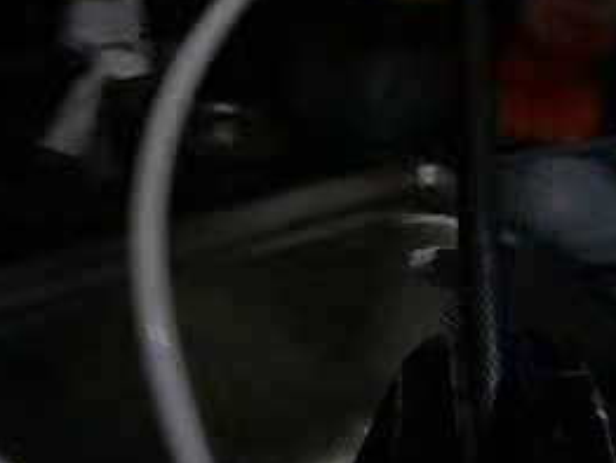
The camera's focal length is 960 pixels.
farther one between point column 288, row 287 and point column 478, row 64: Point column 288, row 287.
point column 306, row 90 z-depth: 64.0cm.
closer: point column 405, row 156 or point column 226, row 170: Point column 226, row 170.
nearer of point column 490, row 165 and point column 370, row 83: Point column 490, row 165.
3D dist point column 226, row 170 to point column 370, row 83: 13.9cm.
